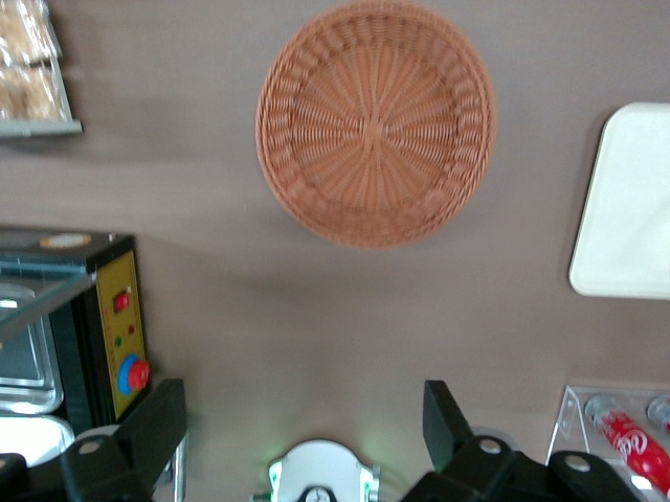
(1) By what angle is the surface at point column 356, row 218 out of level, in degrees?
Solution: 49
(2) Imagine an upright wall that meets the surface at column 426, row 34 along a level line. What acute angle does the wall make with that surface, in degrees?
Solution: 30
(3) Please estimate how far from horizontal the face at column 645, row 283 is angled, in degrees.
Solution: 4
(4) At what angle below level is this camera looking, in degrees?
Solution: 72
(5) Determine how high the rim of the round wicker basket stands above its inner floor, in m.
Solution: 0.05
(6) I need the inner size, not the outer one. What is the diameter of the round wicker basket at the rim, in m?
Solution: 0.27
